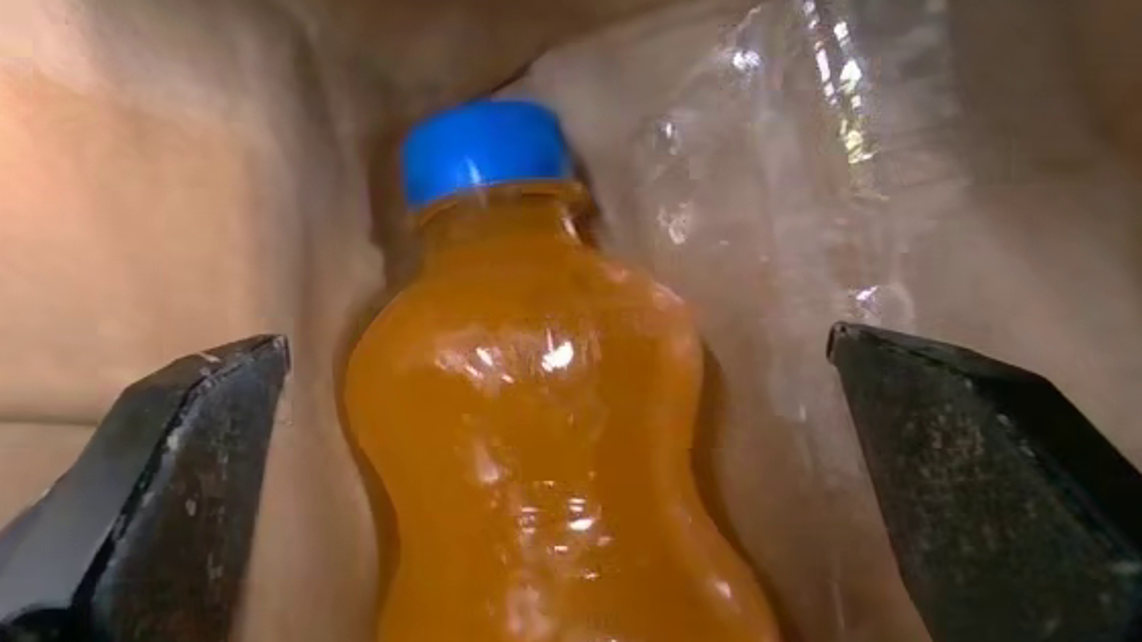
Where along the depth axis is the blue cap, counting from the camera? Reply in plain English. Depth: 13 cm.
Work out how long the blue cap is. Reply in plain English. I'd put the blue cap at 3 cm.
